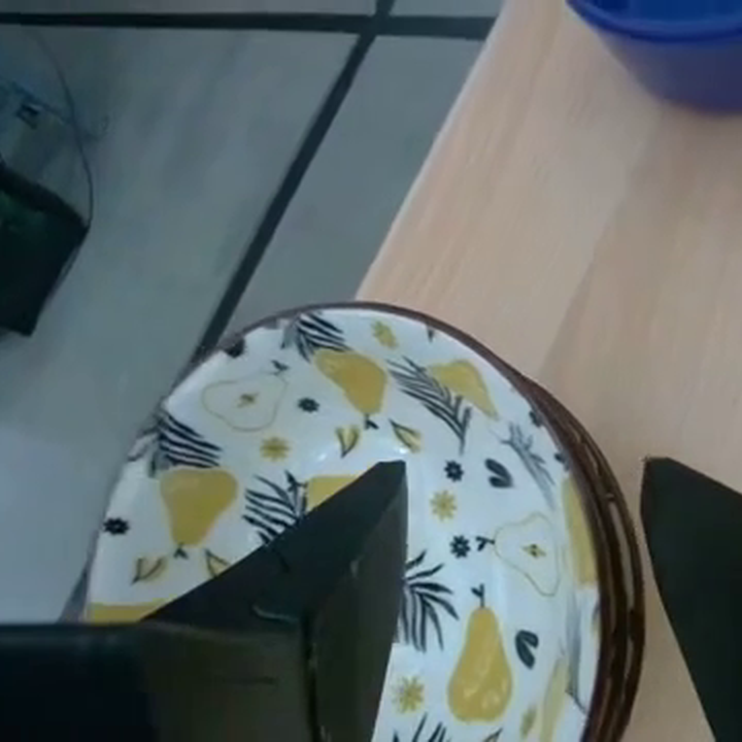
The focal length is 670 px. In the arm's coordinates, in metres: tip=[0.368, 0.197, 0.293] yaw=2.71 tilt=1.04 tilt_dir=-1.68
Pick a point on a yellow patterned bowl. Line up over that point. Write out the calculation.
Yellow patterned bowl: pixel (345, 388)
Where the gripper would land: (572, 531)
Error right in the picture: about -0.054 m
Error up in the picture: about 0.046 m
Picture right, in the arm's axes = (cos(yaw), sin(yaw)) = (cos(2.71), sin(2.71)) = (-0.908, 0.418)
Picture up, in the arm's axes = (-sin(yaw), cos(yaw)) = (-0.418, -0.908)
Move = error right * picture right + error up * picture up = -0.054 * (-0.908, 0.418) + 0.046 * (-0.418, -0.908) = (0.030, -0.064) m
Goal = tip + move = (0.368, 0.197) + (0.030, -0.064) = (0.398, 0.133) m
Length of the move = sqrt(0.030^2 + (-0.064)^2) = 0.071 m
Lined up to begin with (within 0.02 m)? 0.071 >= 0.02, so no
